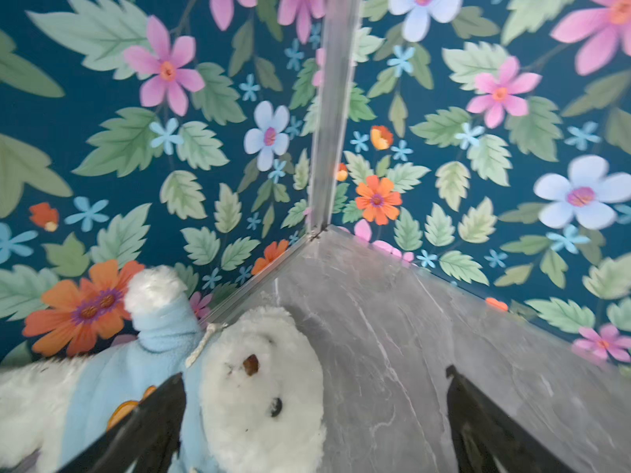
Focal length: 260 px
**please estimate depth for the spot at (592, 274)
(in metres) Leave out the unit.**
0.351

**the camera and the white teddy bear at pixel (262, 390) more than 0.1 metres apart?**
yes

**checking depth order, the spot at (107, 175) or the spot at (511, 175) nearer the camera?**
spot at (107, 175)

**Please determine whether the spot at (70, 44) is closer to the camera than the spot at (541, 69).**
yes

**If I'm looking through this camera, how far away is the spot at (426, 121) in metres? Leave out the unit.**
0.388

